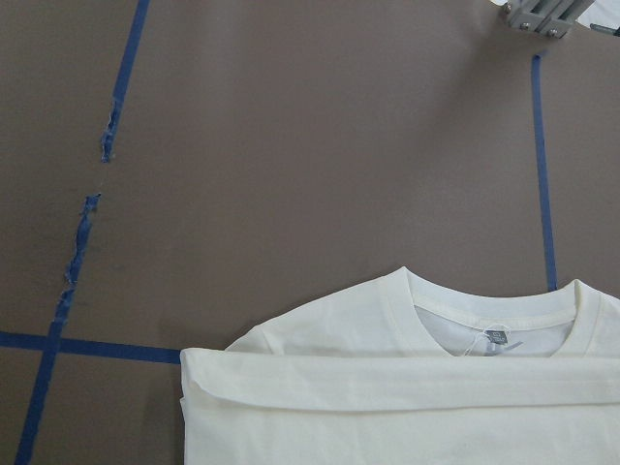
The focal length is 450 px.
Relative to the camera, the spot at pixel <290, 112> sits at a depth of 408 mm.
In camera coordinates, the spot at pixel <222, 331> has a depth of 342 mm.
Seen from the camera, the spot at pixel <33, 46> lies at a depth of 381 mm.
Taking depth into account, the spot at pixel <222, 331> and the spot at pixel <332, 196> are 146 mm apart.
The straight-line distance between the spot at pixel <473, 425> and the spot at pixel <270, 66> is 353 mm.
The camera sees the spot at pixel <473, 425> at a depth of 352 mm.
The spot at pixel <270, 66> has a depth from the camera of 418 mm.
Of the two, the spot at pixel <332, 196> and the spot at pixel <26, 403>, the farther is the spot at pixel <332, 196>.
